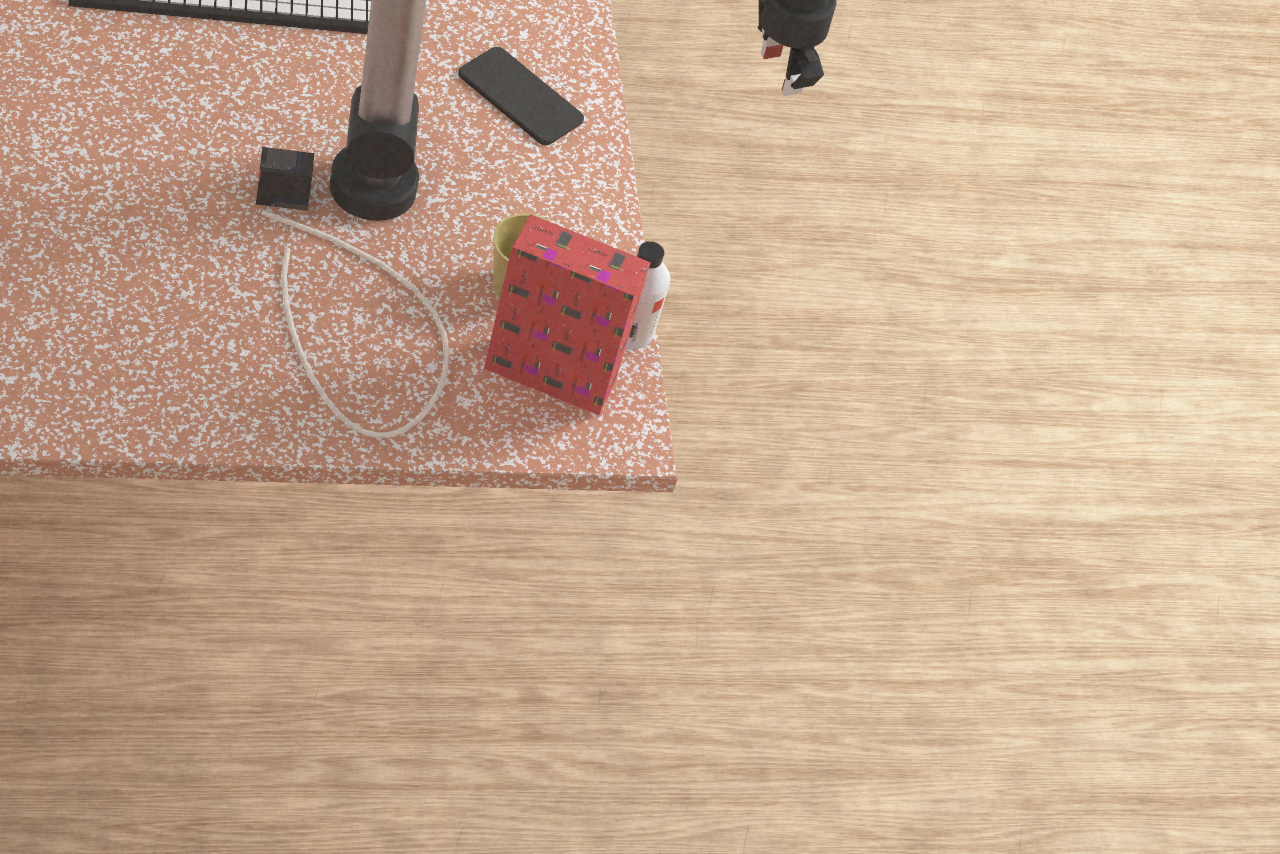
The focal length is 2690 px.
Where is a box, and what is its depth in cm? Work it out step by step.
Location: (285, 178)
Endpoints: (281, 207), (288, 150)
Apparent span = sqrt((288 - 281)^2 + (207 - 150)^2) = 57 px
True span: about 7.0 cm
Distance from the camera = focal length * true span / apparent span = 2690 * 7.0 / 57 = 330.4 cm
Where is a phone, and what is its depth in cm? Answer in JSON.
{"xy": [521, 95], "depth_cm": 337.8}
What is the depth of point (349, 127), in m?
3.146
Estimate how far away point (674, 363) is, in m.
3.965
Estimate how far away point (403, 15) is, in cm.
297.8
